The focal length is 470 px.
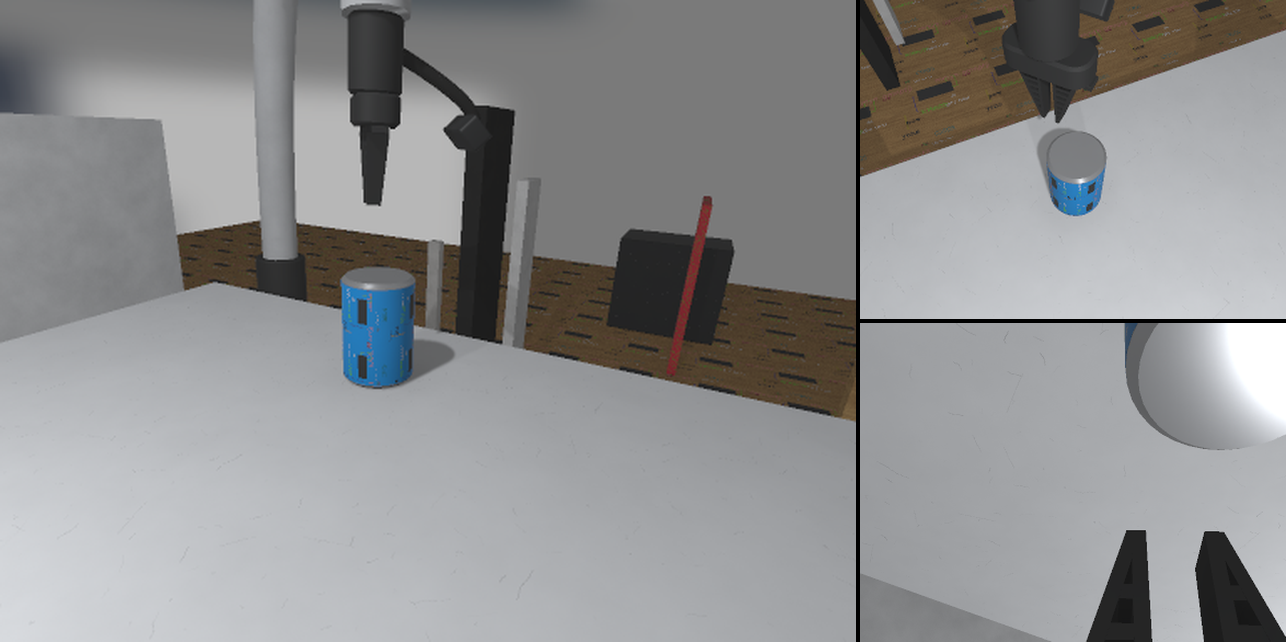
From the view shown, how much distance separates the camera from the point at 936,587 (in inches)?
18.89

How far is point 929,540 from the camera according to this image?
1.375 ft

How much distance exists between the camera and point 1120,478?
34.5cm

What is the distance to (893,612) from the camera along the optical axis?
564 millimetres

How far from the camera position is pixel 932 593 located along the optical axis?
0.490 meters

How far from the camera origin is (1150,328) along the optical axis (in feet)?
0.450

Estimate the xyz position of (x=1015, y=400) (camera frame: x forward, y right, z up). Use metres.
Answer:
(0.298, -0.036, 0.052)

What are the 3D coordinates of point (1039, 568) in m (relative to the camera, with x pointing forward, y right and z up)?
(0.442, -0.031, -0.080)

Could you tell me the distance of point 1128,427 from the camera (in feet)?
1.011

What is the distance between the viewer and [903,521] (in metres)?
0.401

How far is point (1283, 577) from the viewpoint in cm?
43.2

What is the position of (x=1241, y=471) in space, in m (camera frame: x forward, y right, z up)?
(0.331, 0.123, 0.008)
